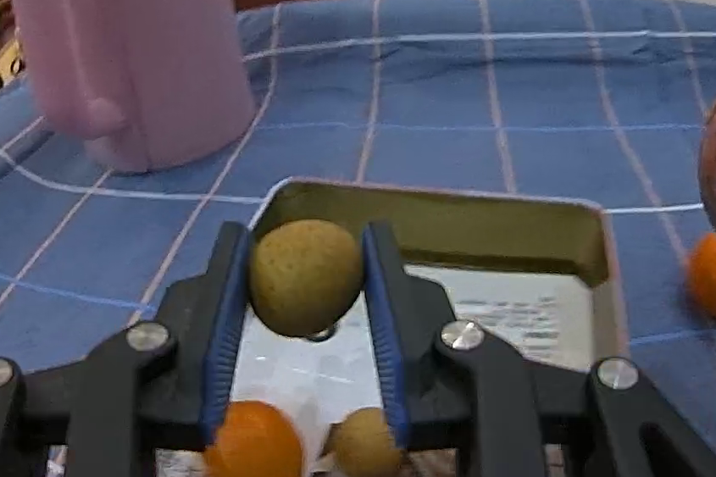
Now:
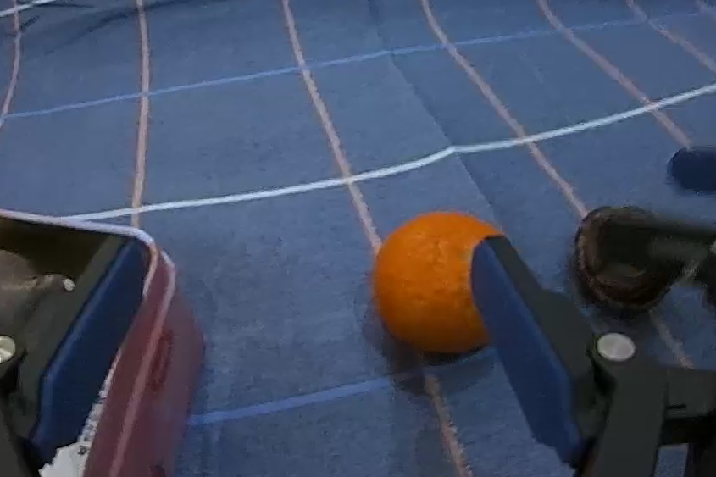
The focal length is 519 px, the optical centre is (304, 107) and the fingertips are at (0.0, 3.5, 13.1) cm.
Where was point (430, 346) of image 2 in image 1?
out of view
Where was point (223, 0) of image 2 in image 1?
[548, 65]
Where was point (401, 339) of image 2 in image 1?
[704, 306]
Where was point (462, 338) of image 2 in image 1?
out of view
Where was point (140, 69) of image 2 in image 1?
[490, 109]
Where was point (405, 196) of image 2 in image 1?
[698, 224]
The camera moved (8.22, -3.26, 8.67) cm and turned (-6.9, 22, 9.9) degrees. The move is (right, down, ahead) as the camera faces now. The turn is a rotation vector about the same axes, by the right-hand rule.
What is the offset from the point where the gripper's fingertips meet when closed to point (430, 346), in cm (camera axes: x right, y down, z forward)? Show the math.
In image 1: out of view, so can't triangulate
Depth ≈ 13.8 cm
Right of the camera ≈ 3.7 cm
Down from the camera ≈ 7.0 cm
From the fingertips = (right, down, depth) - fingertips = (3.7, 7.0, 13.8) - (0.0, 3.5, 13.1) = (3.7, 3.5, 0.7) cm
Between the fingers? no
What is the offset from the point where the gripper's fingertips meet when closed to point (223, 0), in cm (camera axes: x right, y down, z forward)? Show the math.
In image 1: (548, 65)
Lens distortion: too large to triangulate
Depth ≈ 31.7 cm
Right of the camera ≈ -5.1 cm
Down from the camera ≈ -6.7 cm
From the fingertips = (right, down, depth) - fingertips = (-5.1, -6.7, 31.7) - (0.0, 3.5, 13.1) = (-5.1, -10.2, 18.6) cm
Between the fingers? no
